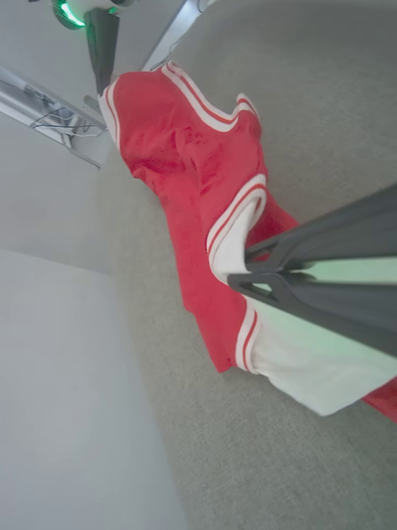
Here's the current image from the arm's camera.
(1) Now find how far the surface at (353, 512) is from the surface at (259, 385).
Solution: My estimate is 0.095 meters.
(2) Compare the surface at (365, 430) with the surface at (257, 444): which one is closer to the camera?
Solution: The surface at (365, 430) is the nearer one.
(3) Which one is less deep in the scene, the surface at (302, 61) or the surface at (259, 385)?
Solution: The closer one is the surface at (259, 385).
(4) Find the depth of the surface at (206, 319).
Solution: 0.247 meters from the camera.
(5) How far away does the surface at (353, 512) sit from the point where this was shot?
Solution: I'd estimate 0.161 meters.
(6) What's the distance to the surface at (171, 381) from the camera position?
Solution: The depth is 0.294 meters.
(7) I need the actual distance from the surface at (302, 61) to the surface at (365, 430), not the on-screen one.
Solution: Just about 0.335 meters.
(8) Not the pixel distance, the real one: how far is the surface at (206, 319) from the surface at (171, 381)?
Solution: Around 0.099 meters, point to point.
